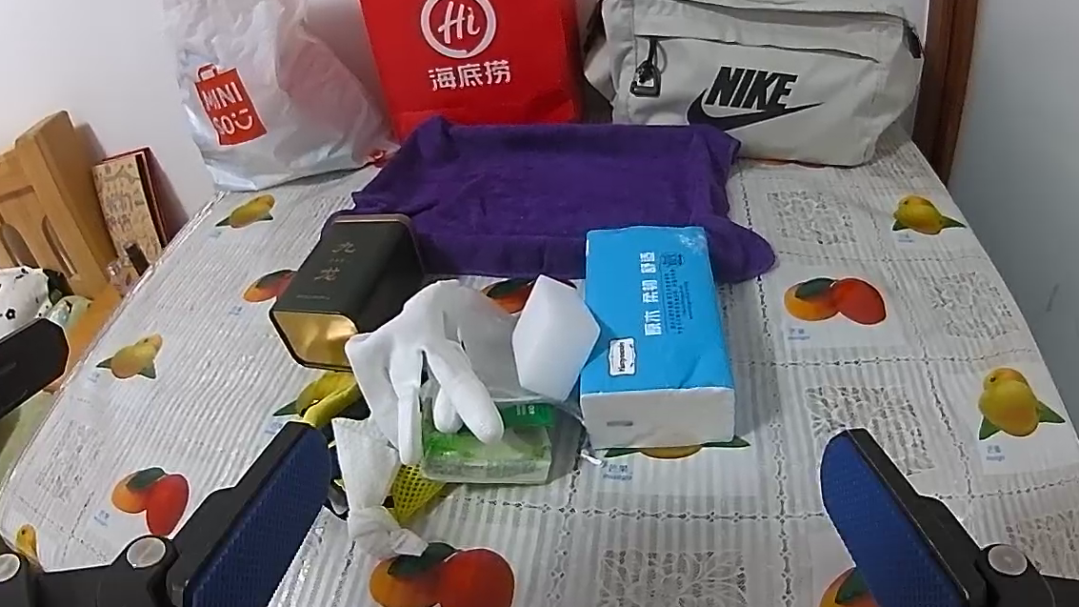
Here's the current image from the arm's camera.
> Which sits in front relative to the camera, the purple towel or the blue tissue pack?
[a] the blue tissue pack
[b] the purple towel
a
> I want to know how far the blue tissue pack @ (655,386) is from the purple towel @ (496,201).
[a] 44.6 cm
[b] 31.4 cm
b
> Before I do anything, I need to know how wide the blue tissue pack is.
[a] 11.6 cm
[b] 4.6 cm
[c] 7.3 cm
[d] 18.6 cm
c
> Now determine: the grey Nike bag or the white sponge block, which is farther from the camera?
[a] the white sponge block
[b] the grey Nike bag
b
